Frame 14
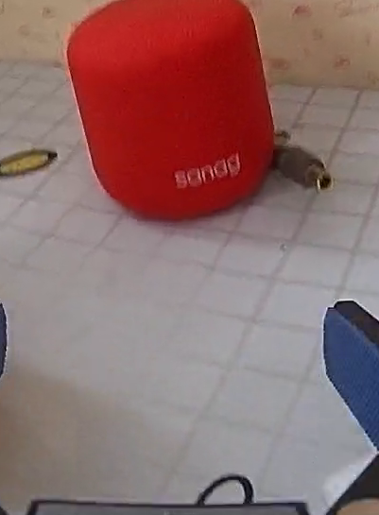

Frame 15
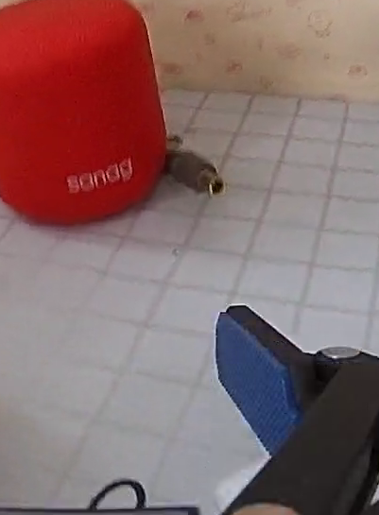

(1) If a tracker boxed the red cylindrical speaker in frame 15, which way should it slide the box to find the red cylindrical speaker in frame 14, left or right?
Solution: Right
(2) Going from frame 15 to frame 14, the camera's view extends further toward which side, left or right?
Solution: Left
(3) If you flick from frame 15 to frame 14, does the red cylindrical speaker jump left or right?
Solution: Right
